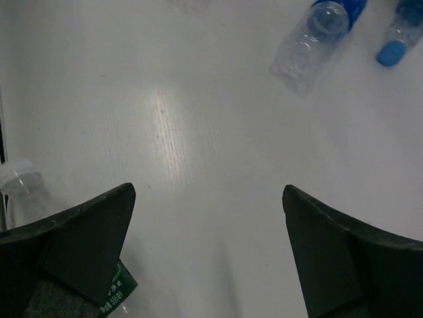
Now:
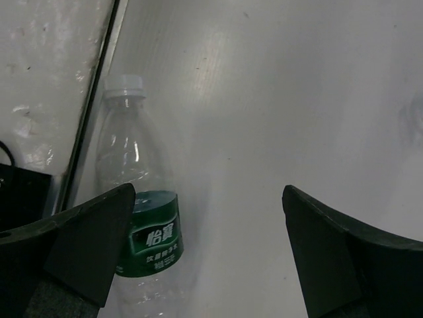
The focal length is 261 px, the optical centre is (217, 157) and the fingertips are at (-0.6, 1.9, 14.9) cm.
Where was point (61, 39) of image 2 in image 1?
out of view
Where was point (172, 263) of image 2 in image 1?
[122, 300]
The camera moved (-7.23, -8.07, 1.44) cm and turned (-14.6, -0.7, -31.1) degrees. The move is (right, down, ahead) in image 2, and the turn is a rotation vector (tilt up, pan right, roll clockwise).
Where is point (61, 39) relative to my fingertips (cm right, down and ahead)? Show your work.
Match in image 1: out of view, so can't triangulate
Depth by eye ≈ 21.9 cm
Right of the camera ≈ -13.4 cm
Down from the camera ≈ -10.0 cm
From the fingertips = (right, down, depth) − fingertips = (-13.4, -10.0, 21.9) − (-0.6, 1.9, 14.9) = (-12.8, -11.9, 7.0) cm
Between the fingers? no
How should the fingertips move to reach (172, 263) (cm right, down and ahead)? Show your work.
Match in image 1: (122, 300)
Lens distortion: small
Corrected for the turn = (122, 300) rotated by (14.6, 0.7, 31.1) degrees = (93, 164)
Disparity in y = 164 − 263 = -99 px
Pixels from centre = 164 − 157 = 7 px
Depth = (focal length × move down − pixels from centre × move ahead) ÷ disparity = (261 × (-8.07) − 7 × 1.44) ÷ (-99) = (-2106.27 − 10.08) ÷ (-99) = -2116.35 ÷ (-99) = 21.4 cm
Right of the camera = (x − centre x) × depth ÷ focal length = (172 − 217) × 21.4 ÷ 261 = -3.7 cm
Down from the camera = (y − centre y) × depth ÷ focal length = (263 − 157) × 21.4 ÷ 261 = 8.7 cm
From the fingertips = (right, down, depth) − fingertips = (-3.7, 8.7, 21.4) − (-0.6, 1.9, 14.9) = (-3.1, 6.8, 6.5) cm
Between the fingers? no
